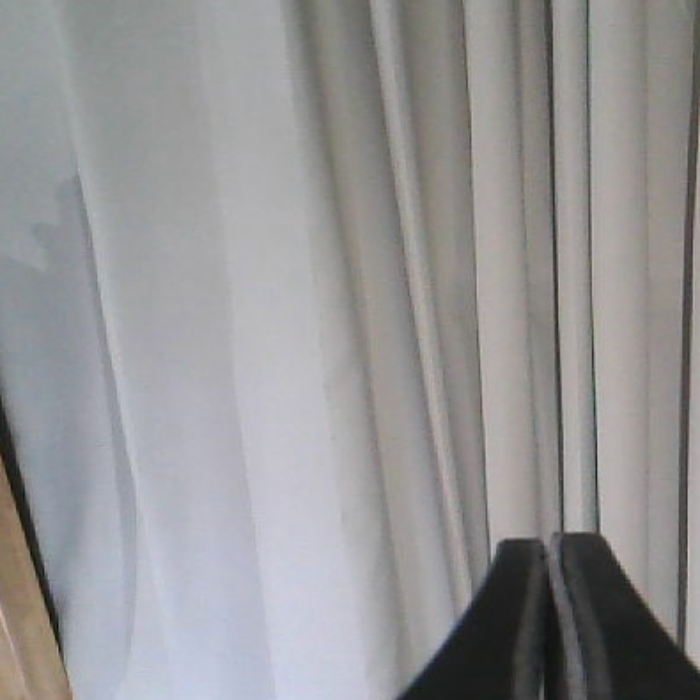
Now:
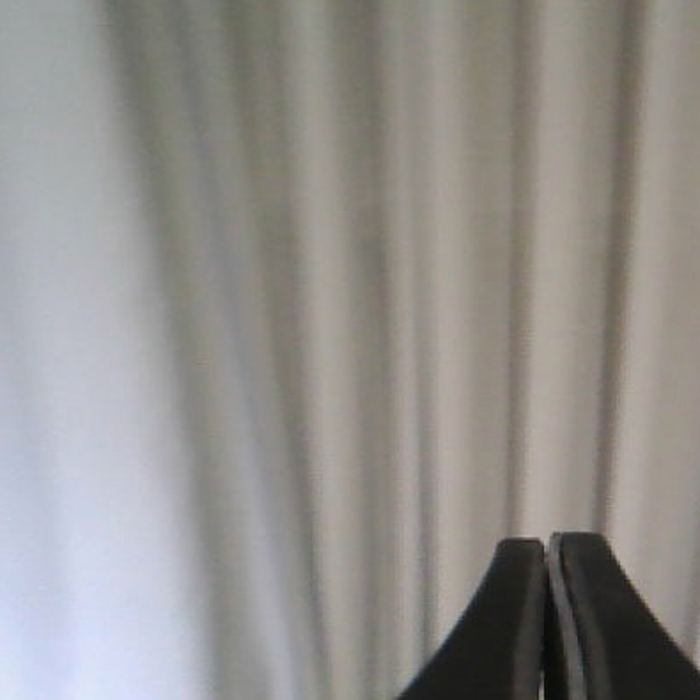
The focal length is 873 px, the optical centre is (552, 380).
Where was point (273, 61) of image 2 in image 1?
[452, 154]
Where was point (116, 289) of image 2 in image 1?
[319, 371]
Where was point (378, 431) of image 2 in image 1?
[553, 493]
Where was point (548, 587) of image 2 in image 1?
on the gripper
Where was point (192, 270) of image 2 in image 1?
[383, 349]
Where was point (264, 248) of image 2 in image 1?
[446, 325]
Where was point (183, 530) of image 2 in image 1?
[379, 592]
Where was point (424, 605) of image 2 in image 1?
hidden
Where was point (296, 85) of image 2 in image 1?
[474, 175]
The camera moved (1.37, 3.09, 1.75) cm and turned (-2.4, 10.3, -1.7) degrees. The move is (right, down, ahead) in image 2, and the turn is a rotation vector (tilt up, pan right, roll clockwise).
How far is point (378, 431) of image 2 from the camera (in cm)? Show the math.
Match in image 1: (553, 493)
Lens distortion: small
Corrected for the turn = (553, 493) rotated by (2.4, -10.3, 1.7) degrees = (392, 455)
Shift in y = 455 − 431 = 24 px
Pixels from centre = 455 − 380 = 75 px
Depth = (focal length × move down − pixels from centre × move ahead) / shift = (873 × 3.09 − 75 × 1.75) / 24 = (2697.57 − 131.25) / 24 = 2566.32 / 24 = 106.9 cm
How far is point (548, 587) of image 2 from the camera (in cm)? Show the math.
Match in image 1: it moves with the camera, so can't triangulate
Depth by eye ≈ 9.7 cm
